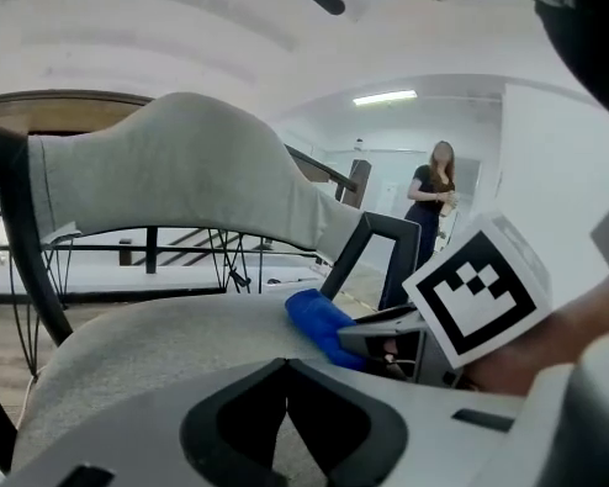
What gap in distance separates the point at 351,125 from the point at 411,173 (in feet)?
5.38

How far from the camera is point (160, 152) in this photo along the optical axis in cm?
23.6

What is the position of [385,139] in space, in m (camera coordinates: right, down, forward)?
(1.640, -2.103, 3.528)

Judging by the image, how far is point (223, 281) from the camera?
1002mm

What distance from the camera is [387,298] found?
29.4 centimetres

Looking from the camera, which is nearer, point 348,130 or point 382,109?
point 382,109

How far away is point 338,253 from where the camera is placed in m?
0.37

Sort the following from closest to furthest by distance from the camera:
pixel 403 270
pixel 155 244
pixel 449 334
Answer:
pixel 449 334 → pixel 403 270 → pixel 155 244

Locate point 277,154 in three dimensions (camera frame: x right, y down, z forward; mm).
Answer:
(-54, -193, 391)

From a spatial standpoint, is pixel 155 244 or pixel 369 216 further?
pixel 155 244

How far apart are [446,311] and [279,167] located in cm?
38.4

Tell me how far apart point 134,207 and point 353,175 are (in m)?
1.92

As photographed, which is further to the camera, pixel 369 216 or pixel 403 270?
pixel 369 216

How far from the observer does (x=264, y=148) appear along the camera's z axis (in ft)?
1.23

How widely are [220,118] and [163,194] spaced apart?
0.602ft

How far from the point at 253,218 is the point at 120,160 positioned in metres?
0.25

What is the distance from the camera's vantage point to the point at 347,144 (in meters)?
4.15

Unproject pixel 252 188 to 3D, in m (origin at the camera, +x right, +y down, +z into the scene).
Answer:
(-0.104, -0.115, 0.370)

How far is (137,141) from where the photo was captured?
198mm

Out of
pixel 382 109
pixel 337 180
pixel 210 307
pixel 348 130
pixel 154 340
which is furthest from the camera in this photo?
pixel 348 130

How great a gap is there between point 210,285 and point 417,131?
13.499ft

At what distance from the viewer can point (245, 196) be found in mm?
366

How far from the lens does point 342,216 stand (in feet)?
1.21
